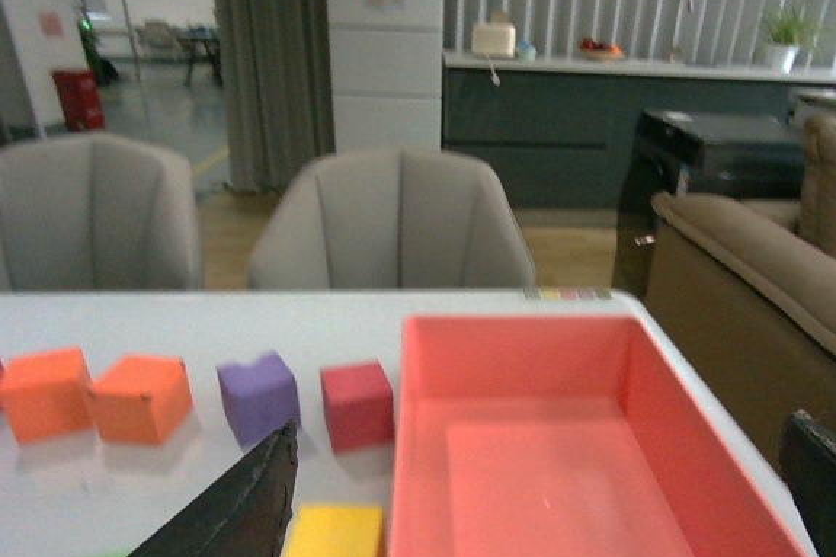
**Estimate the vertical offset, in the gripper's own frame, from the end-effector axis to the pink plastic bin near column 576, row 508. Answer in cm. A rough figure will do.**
Move 33 cm down.

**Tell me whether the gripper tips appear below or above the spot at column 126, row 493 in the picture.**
In the picture, the gripper tips are above the spot at column 126, row 493.

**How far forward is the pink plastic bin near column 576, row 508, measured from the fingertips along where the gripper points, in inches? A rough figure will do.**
Approx. 11 in.

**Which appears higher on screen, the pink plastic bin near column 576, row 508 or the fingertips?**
The fingertips are higher in the image.

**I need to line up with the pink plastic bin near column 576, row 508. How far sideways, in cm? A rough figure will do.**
Something like 9 cm to the right.

